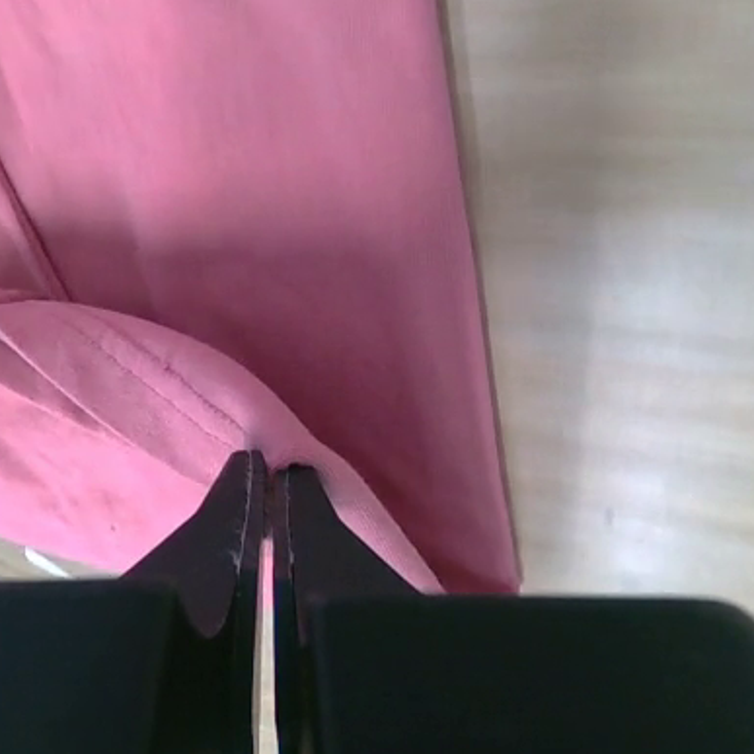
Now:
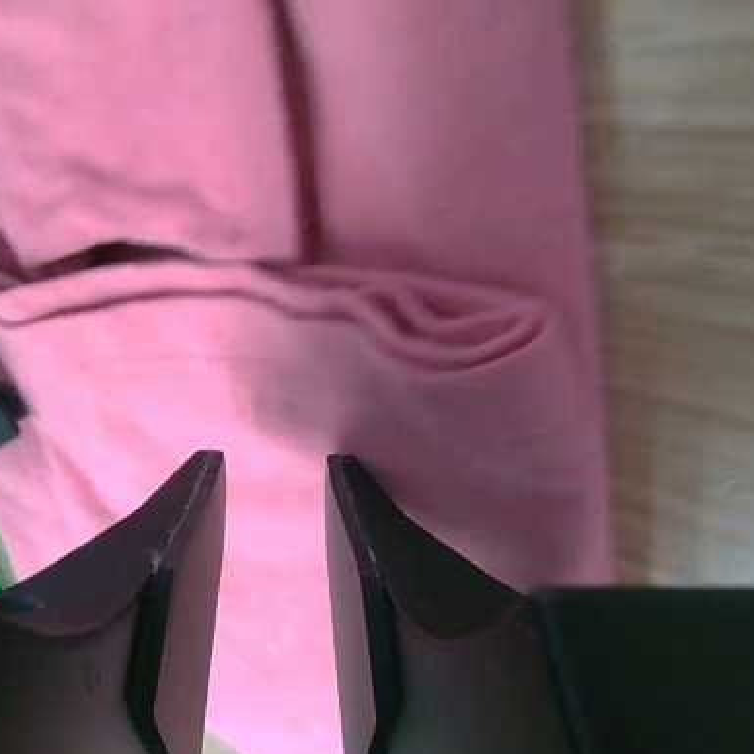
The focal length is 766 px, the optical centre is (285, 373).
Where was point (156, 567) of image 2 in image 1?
on the gripper
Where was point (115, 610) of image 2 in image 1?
on the gripper
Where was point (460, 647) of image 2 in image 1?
on the gripper
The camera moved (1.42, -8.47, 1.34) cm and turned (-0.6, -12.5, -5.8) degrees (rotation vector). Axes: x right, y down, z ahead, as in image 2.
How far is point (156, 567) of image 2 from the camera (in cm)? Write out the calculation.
In image 1: it moves with the camera, so can't triangulate
Depth by eye ≈ 8.5 cm
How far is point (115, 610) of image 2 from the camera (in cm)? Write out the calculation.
In image 1: it moves with the camera, so can't triangulate
Depth by eye ≈ 6.8 cm
